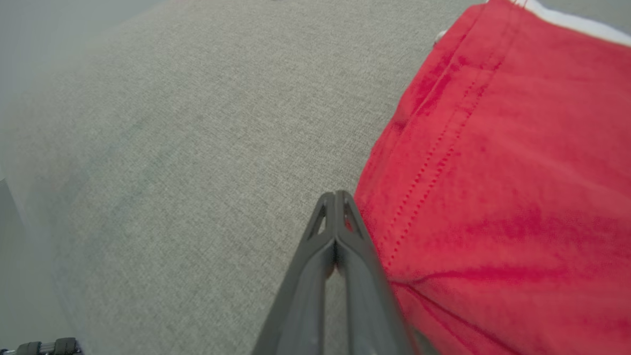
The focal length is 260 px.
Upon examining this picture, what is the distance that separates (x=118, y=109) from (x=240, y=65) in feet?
0.352

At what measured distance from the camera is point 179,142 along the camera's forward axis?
0.586 ft

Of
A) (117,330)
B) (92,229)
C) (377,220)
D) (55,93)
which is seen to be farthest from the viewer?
(55,93)

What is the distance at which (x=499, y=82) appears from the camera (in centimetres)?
11.1

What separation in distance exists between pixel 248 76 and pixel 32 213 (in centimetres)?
18.5

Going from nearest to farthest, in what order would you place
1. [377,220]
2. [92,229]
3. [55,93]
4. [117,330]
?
1. [377,220]
2. [117,330]
3. [92,229]
4. [55,93]

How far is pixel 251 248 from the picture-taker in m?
0.128

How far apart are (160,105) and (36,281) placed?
137mm

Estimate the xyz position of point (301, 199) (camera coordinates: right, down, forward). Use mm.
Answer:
(-7, 11, 135)

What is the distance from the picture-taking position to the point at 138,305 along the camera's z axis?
128 millimetres

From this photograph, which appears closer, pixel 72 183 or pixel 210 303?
pixel 210 303

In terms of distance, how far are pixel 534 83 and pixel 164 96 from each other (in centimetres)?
24.0

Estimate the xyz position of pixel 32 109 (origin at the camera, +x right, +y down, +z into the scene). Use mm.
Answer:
(-285, -69, 262)

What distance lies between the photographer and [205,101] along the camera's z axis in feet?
0.646

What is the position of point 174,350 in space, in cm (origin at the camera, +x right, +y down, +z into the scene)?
(-6.1, 7.4, 11.3)

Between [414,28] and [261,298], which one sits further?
[414,28]

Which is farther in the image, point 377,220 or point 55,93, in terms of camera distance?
point 55,93

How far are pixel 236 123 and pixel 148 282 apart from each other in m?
0.103

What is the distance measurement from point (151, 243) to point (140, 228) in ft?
0.048

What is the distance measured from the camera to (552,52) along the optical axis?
4.51 inches

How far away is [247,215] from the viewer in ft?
0.451

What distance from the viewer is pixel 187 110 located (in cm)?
19.5

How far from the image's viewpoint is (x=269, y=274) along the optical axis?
0.119 m
